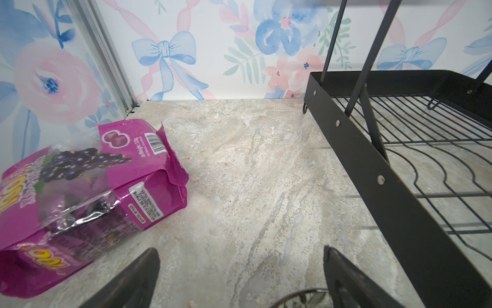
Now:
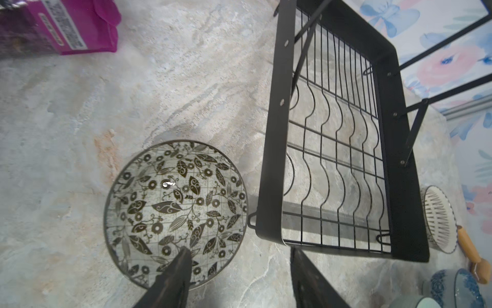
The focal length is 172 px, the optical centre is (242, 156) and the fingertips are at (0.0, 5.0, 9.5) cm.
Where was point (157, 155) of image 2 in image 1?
out of view
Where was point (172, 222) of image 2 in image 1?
out of view
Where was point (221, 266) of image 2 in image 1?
out of view
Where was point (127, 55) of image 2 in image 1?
[196, 204]
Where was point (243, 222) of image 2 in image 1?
out of view
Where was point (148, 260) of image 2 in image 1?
out of view
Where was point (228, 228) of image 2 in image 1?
out of view
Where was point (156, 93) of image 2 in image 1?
[228, 232]
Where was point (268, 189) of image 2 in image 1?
out of view
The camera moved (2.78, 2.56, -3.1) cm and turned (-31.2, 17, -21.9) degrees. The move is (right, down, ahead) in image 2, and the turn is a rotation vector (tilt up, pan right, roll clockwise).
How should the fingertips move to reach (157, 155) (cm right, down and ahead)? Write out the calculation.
In image 1: out of view, so can't triangulate
Estimated depth ≈ 15.7 cm
Right of the camera = (x - centre x) × depth / focal length = (157 - 242) × 15.7 / 172 = -7.8 cm
Down from the camera = (y - centre y) × depth / focal length = (155 - 156) × 15.7 / 172 = -0.1 cm
From the fingertips = (right, down, depth) - fingertips = (-7.8, -0.1, 15.7) - (0.0, 5.0, 9.5) = (-7.8, -5.1, 6.2) cm
Between the fingers? no
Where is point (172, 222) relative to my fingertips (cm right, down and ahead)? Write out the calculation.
In image 1: out of view, so can't triangulate
Estimated depth ≈ 18.6 cm
Right of the camera ≈ -7.6 cm
Down from the camera ≈ 6.6 cm
From the fingertips = (right, down, depth) - fingertips = (-7.6, 6.6, 18.6) - (0.0, 5.0, 9.5) = (-7.6, 1.6, 9.1) cm
Between the fingers? no
